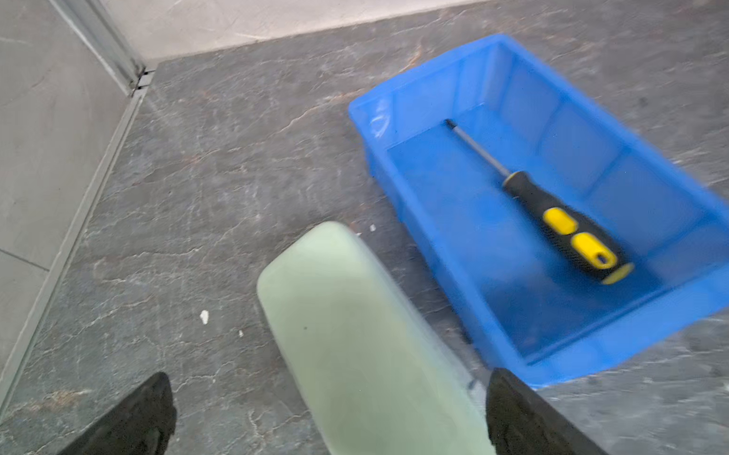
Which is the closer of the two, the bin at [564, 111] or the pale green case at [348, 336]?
the pale green case

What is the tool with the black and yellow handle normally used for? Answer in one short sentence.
It is used for turning screws.

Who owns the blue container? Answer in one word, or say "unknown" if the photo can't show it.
Unknown

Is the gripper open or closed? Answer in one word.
Open

